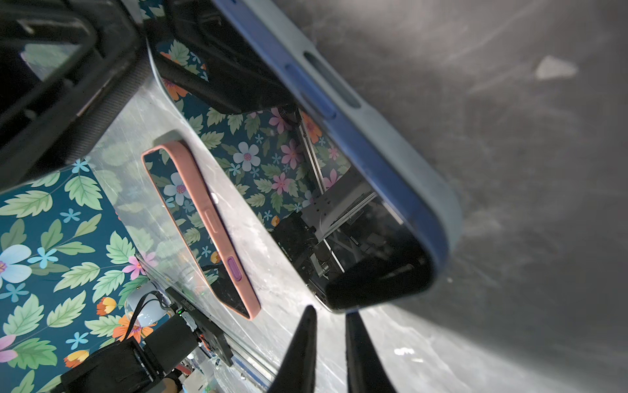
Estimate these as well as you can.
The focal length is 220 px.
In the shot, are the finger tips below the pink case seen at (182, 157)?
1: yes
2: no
1
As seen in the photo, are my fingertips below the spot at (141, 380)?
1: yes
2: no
2
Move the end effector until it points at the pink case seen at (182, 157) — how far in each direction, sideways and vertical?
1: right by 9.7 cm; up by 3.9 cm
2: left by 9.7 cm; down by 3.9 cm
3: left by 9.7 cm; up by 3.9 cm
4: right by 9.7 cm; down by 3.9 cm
3
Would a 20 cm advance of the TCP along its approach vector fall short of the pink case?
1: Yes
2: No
2
